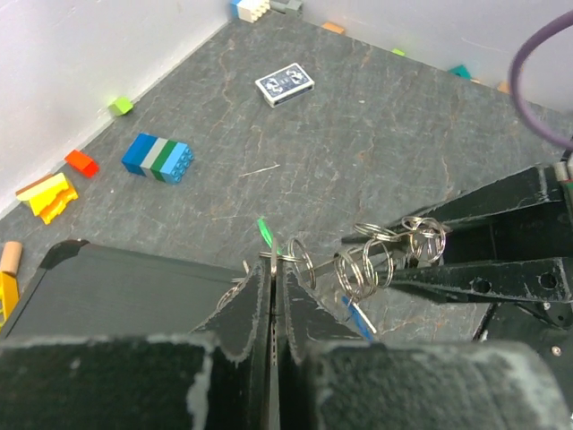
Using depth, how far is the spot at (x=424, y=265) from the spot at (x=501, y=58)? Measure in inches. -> 24.6 inches.
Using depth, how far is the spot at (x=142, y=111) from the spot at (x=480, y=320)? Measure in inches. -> 26.2 inches.
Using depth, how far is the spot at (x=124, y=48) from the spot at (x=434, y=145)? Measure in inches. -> 22.9 inches.
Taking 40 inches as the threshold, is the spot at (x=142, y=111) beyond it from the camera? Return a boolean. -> False
